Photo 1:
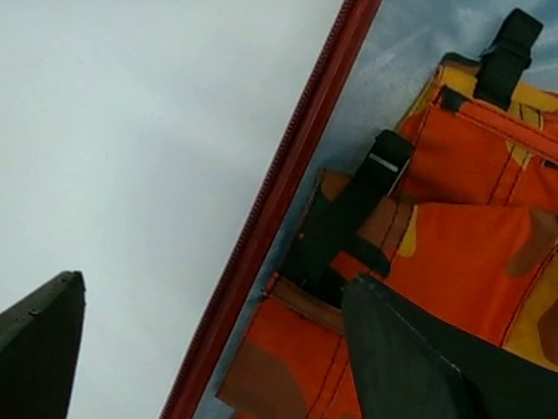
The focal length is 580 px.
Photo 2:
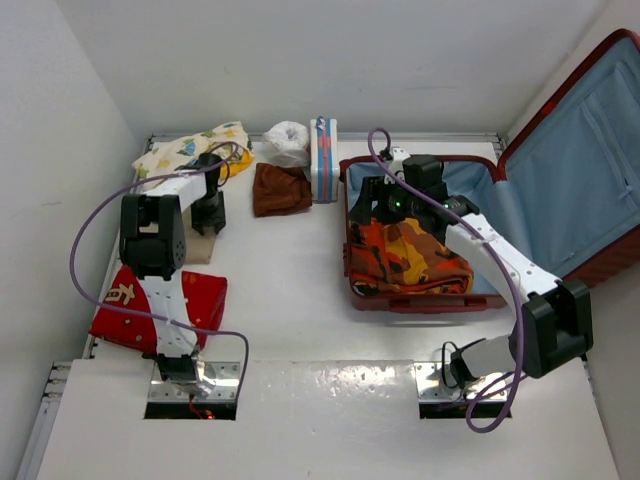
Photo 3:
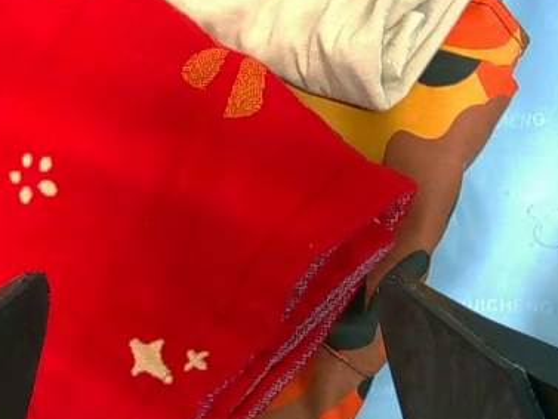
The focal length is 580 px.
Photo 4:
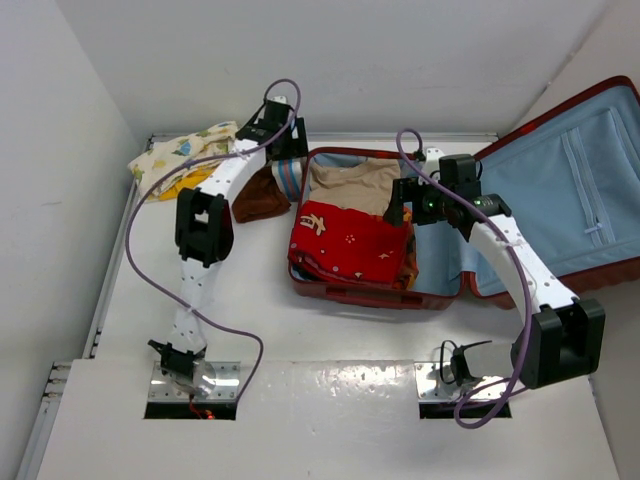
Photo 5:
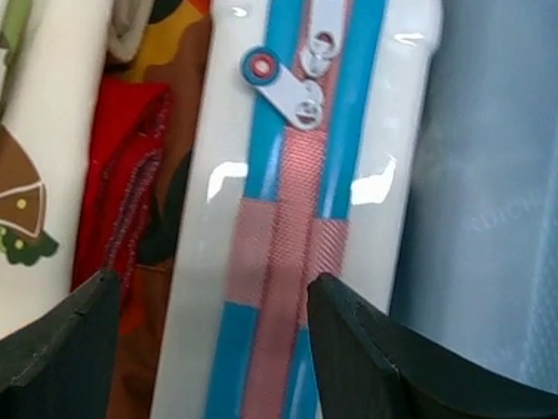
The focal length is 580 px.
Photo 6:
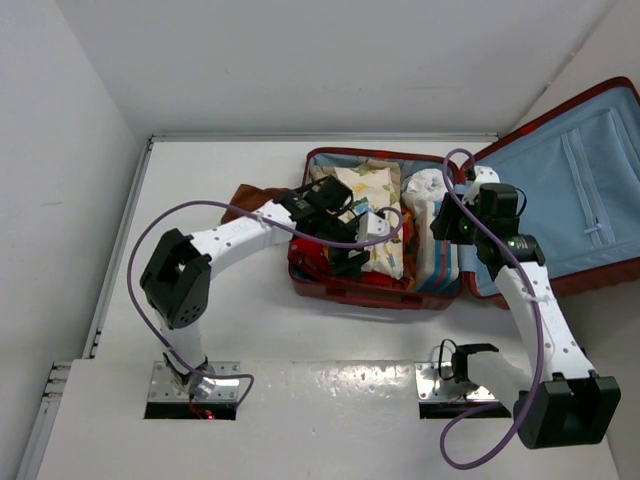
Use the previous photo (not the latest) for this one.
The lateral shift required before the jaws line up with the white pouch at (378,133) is 0.053 m right.
